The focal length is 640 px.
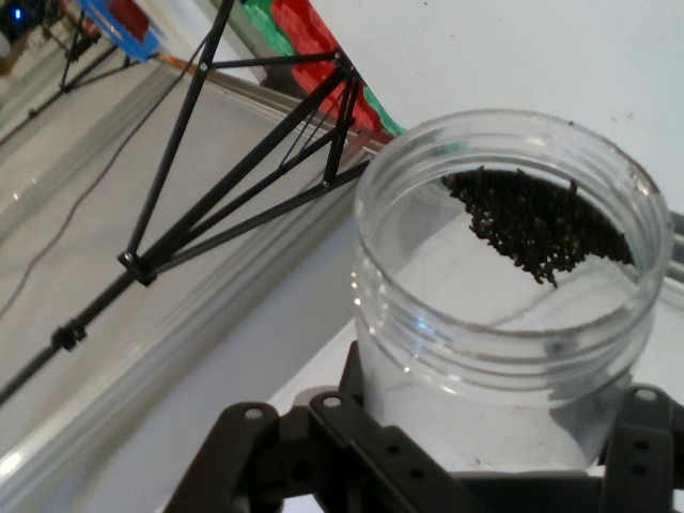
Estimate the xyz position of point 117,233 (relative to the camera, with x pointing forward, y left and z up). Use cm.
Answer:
(192.1, 66.4, 7.1)

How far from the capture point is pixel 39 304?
1.92m

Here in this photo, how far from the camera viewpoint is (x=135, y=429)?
113.9 cm

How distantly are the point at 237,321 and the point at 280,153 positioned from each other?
46.5 centimetres

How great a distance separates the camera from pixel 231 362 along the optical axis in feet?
3.61

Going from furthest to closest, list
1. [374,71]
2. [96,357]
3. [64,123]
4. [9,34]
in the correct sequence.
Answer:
1. [64,123]
2. [9,34]
3. [96,357]
4. [374,71]

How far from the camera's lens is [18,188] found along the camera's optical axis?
295.1 cm

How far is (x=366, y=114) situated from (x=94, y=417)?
697mm

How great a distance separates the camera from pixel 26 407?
4.675 ft

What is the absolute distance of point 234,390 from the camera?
3.432 ft

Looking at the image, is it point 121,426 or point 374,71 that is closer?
point 374,71

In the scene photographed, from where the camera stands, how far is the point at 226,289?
1.15 m

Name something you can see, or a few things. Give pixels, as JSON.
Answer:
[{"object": "jar", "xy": [513, 310]}]

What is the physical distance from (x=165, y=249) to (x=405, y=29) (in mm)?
492

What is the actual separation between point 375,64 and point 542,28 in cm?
32.7

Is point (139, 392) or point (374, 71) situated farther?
point (139, 392)

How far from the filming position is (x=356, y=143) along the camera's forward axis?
3.958ft

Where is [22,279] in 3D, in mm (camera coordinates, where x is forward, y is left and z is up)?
(2133, 1041, -72)
